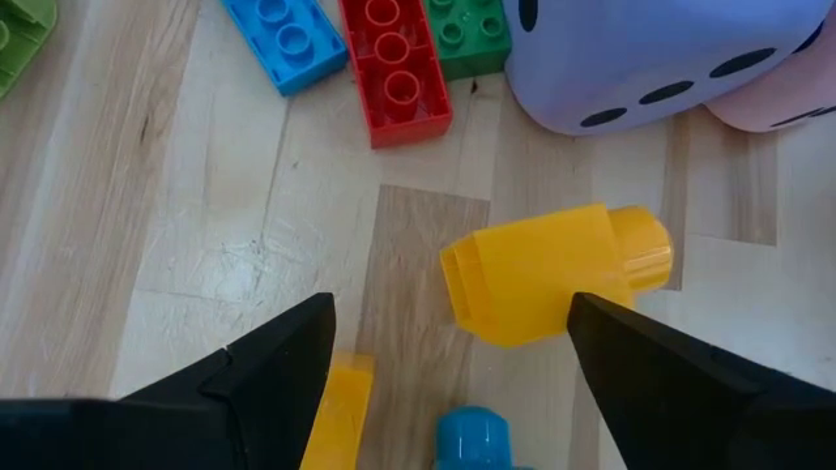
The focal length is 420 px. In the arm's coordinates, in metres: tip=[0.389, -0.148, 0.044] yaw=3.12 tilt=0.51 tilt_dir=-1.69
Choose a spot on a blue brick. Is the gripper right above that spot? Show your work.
Blue brick: at (297, 45)
Spot straight below the gripper: (441, 310)
Offset right in the picture ≈ -0.054 m
Offset up in the picture ≈ 0.098 m
Picture right, in the arm's axes = (cos(yaw), sin(yaw)) = (cos(3.12), sin(3.12)) = (-1.000, 0.022)
Picture up, in the arm's axes = (-sin(yaw), cos(yaw)) = (-0.022, -1.000)
Move = offset right × picture right + offset up × picture up = -0.054 × (-1.000, 0.022) + 0.098 × (-0.022, -1.000) = (0.052, -0.099) m
Target = tip + move = (0.389, -0.148) + (0.052, -0.099) = (0.441, -0.247) m
Length of the move = √(0.052² + (-0.099)²) = 0.112 m
Lined up (within 0.02 m)? 0.112 ≥ 0.02, so no
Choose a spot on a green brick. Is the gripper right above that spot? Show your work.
Green brick: at (468, 25)
Spot straight below the gripper: (441, 310)
Offset right in the picture ≈ 0.009 m
Offset up in the picture ≈ 0.103 m
Picture right, in the arm's axes = (cos(yaw), sin(yaw)) = (cos(3.12), sin(3.12)) = (-1.000, 0.022)
Picture up, in the arm's axes = (-sin(yaw), cos(yaw)) = (-0.022, -1.000)
Move = offset right × picture right + offset up × picture up = 0.009 × (-1.000, 0.022) + 0.103 × (-0.022, -1.000) = (-0.011, -0.103) m
Target = tip + move = (0.389, -0.148) + (-0.011, -0.103) = (0.378, -0.251) m
Length of the move = √((-0.011)² + (-0.103)²) = 0.104 m
Lined up (within 0.02 m)? 0.104 ≥ 0.02, so no
